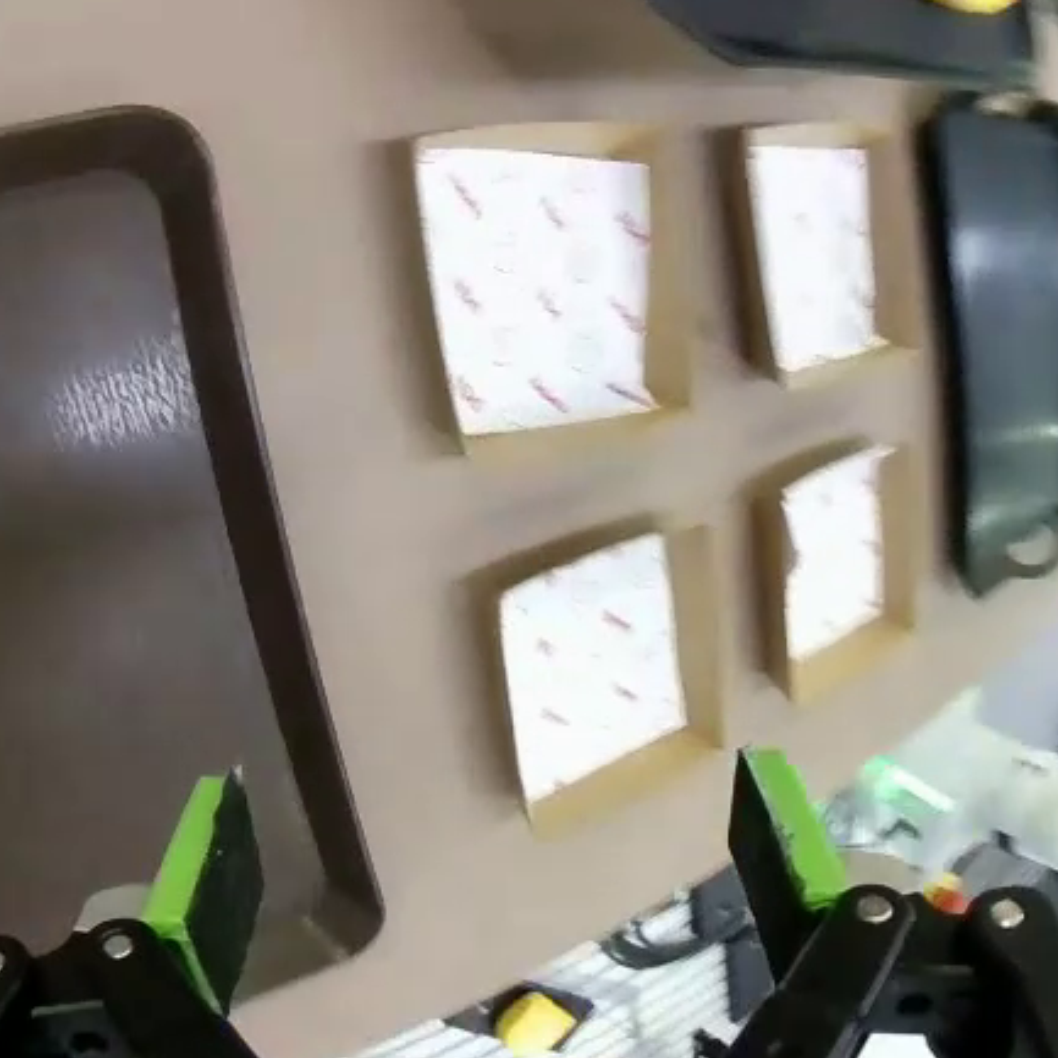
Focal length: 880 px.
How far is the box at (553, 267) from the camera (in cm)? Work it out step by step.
Real size ≈ 15.7 cm
Edges: (536, 126), (576, 446)
Apparent size = √((576 - 536)² + (446 - 126)²) = 322 px
Distance from the camera = focal length × real size / apparent size = 880 × 15.7 / 322 = 42.9 cm
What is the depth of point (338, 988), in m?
0.418
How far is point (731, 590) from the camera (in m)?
0.505
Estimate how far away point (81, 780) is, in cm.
33.2
